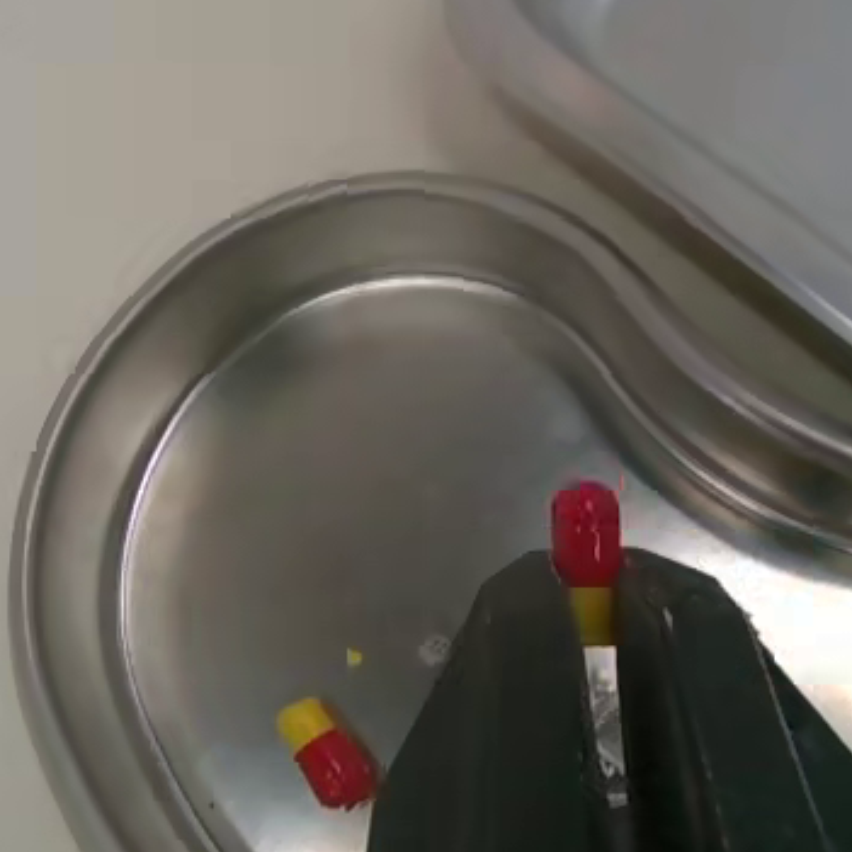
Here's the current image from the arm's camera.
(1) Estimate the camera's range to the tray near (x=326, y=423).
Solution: 0.179 meters
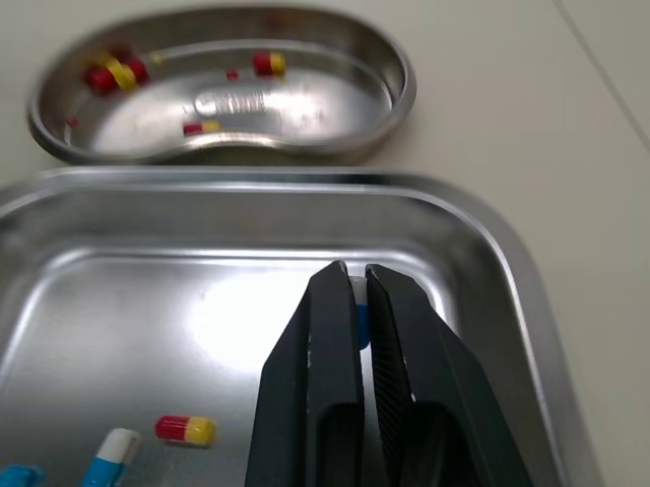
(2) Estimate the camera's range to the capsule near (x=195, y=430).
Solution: 0.132 meters
